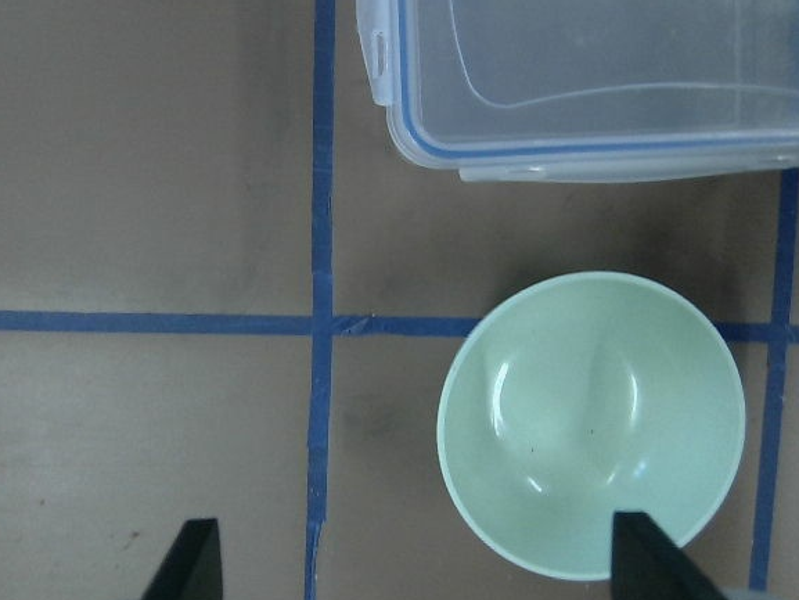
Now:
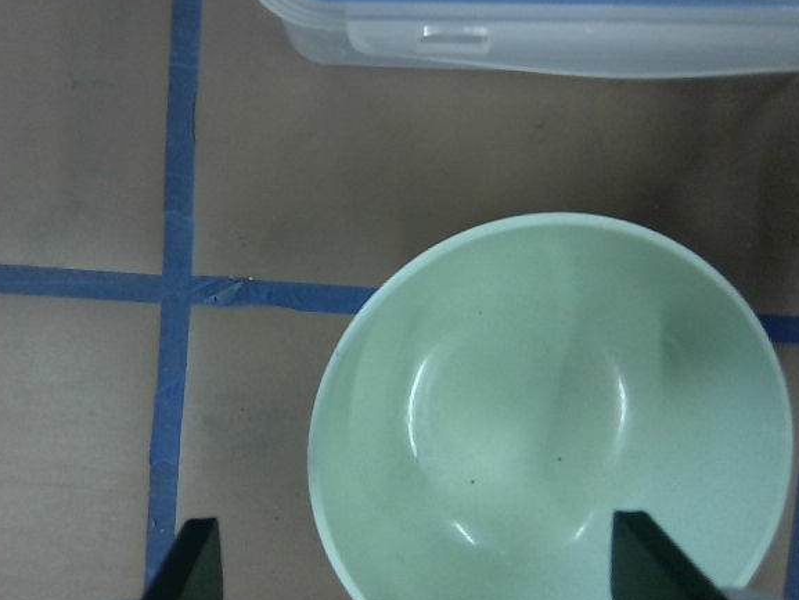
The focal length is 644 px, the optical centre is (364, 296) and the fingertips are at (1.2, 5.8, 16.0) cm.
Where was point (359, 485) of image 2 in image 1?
[462, 454]
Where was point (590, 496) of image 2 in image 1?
[615, 455]
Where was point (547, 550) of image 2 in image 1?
[587, 494]
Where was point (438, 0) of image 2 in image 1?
[516, 154]
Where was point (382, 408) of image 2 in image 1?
[472, 404]
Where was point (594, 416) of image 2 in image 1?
[615, 400]
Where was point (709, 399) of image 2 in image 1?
[692, 386]
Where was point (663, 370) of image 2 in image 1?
[661, 368]
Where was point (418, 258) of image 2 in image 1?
[498, 308]
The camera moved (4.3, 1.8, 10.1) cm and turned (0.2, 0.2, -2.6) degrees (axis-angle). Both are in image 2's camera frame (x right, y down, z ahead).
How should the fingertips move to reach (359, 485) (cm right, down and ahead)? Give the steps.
Match in image 1: (462, 454)
Lens distortion: small
With the camera's turn undone = (462, 454) rotated by (-0.2, -0.2, 2.6) degrees = (452, 461)
Shift in x = 452 - 359 = 93 px
Pixels from centre = 452 - 364 = 88 px
Depth = (focal length · move right - pixels from centre · move ahead) / shift = (644 · 4.3 - 88 · 10.1) / 93 = (2769.2 - 888.8) / 93 = 1880.4 / 93 = 20.2 cm
Right of the camera = (x - centre x) · depth / focal length = (359 - 364) · 20.2 / 644 = -0.2 cm
Down from the camera = (y - centre y) · depth / focal length = (485 - 296) · 20.2 / 644 = 5.9 cm
Offset = (right, down, depth) - fingertips = (-0.2, 5.9, 20.2) - (1.2, 5.8, 16.0) = (-1.4, 0.1, 4.2) cm
Between the fingers? no
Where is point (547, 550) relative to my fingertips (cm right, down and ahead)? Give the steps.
Match in image 1: (587, 494)
Lens distortion: small
With the camera's turn undone = (587, 494) rotated by (-0.2, -0.2, 2.6) degrees = (575, 506)
Shift in y = 506 - 550 = -44 px
Pixels from centre = 506 - 296 = 210 px
Depth = (focal length · move down - pixels from centre · move ahead) / shift = (644 · 1.8 - 210 · 10.1) / (-44) = (1159.2 - 2121) / (-44) = -961.8 / (-44) = 21.9 cm
Right of the camera = (x - centre x) · depth / focal length = (547 - 364) · 21.9 / 644 = 6.2 cm
Down from the camera = (y - centre y) · depth / focal length = (550 - 296) · 21.9 / 644 = 8.6 cm
Offset = (right, down, depth) - fingertips = (6.2, 8.6, 21.9) - (1.2, 5.8, 16.0) = (5.0, 2.8, 5.9) cm
Between the fingers? no
